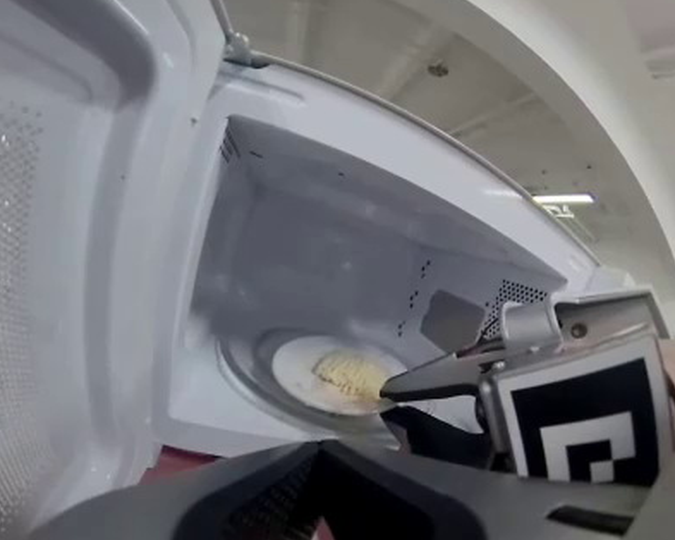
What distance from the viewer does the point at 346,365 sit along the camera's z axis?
238mm

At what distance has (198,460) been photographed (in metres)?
0.14

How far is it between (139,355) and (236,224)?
0.814 ft

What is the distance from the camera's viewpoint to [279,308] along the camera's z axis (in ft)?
1.27

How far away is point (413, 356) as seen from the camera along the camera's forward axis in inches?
14.28

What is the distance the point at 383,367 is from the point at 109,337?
0.801 feet

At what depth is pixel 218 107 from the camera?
0.355ft

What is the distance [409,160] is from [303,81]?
6.6 centimetres

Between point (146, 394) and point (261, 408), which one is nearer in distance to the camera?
point (146, 394)

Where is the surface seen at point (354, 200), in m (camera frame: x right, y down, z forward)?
(0.023, -0.091, 0.342)

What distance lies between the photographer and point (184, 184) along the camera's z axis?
0.11m

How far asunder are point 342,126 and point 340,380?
7.52 inches

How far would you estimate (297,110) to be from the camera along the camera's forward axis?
118 millimetres

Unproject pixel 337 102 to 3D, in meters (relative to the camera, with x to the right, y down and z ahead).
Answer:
(0.001, -0.083, 0.122)

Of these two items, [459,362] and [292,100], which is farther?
[459,362]

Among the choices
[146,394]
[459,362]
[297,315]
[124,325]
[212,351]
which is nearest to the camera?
[124,325]

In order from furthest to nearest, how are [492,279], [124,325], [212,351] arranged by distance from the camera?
[492,279], [212,351], [124,325]

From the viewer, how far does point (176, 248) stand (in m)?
0.11

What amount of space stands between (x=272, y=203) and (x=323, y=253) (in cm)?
10.5

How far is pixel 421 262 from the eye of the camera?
422 mm

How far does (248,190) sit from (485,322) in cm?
31.7

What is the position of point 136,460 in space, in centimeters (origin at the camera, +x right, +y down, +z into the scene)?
(-10.8, 10.0, 9.2)

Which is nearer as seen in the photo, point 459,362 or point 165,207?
point 165,207
